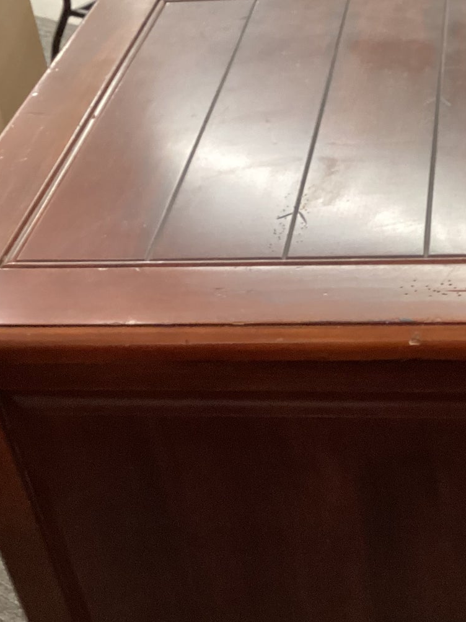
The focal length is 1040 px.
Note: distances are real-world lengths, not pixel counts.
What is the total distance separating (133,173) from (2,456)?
24 centimetres

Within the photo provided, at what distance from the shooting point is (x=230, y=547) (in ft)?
2.63

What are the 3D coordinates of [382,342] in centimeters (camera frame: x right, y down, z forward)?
(9, 2, 63)

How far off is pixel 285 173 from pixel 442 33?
0.27 metres

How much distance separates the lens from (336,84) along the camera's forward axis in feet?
3.00

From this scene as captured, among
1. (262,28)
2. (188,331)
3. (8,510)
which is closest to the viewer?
(188,331)

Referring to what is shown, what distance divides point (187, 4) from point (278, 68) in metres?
0.20

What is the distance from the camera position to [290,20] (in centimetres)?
104

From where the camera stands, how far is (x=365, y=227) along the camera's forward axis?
0.73 metres

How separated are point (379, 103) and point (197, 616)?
45 cm

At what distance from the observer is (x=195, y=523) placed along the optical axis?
0.79m

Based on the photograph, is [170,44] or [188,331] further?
[170,44]

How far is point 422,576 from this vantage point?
0.78 metres

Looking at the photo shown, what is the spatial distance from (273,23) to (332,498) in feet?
1.65

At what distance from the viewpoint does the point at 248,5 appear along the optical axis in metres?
1.08

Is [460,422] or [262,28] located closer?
[460,422]

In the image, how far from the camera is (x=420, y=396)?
2.26ft

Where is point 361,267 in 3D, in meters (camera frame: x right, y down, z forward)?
(0.09, -0.03, 0.69)

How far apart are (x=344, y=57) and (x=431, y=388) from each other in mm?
398

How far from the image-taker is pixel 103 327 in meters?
0.68

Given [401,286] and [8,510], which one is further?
[8,510]

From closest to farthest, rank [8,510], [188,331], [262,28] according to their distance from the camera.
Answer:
1. [188,331]
2. [8,510]
3. [262,28]

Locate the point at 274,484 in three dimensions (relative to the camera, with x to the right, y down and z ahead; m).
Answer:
(0.03, 0.13, 0.76)
